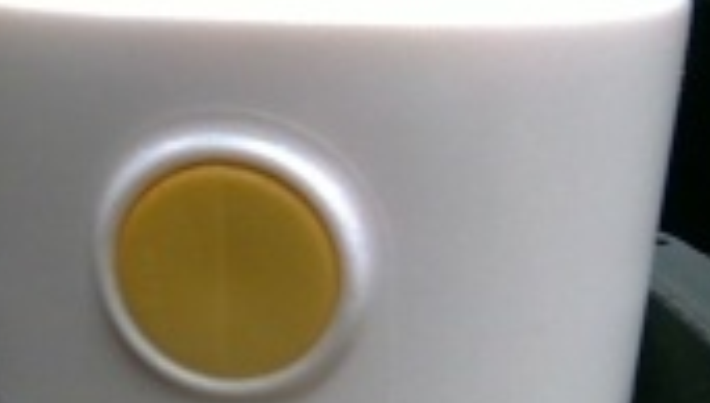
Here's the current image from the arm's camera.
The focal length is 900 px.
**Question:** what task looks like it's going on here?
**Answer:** it looks like the camera is lined up close to a round button, maybe to press it.

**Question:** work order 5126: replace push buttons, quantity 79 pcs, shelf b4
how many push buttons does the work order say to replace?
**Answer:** the work order says to replace 79 pcs.

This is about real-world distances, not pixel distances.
**Question:** Compute the norm of the vector from the spot at pixel (x=396, y=317) to the spot at pixel (x=35, y=280).
**Answer:** about 0.03 m

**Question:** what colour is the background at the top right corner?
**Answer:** black

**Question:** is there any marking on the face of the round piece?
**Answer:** there's just a faint vertical line down the middle, with no letters or symbols.

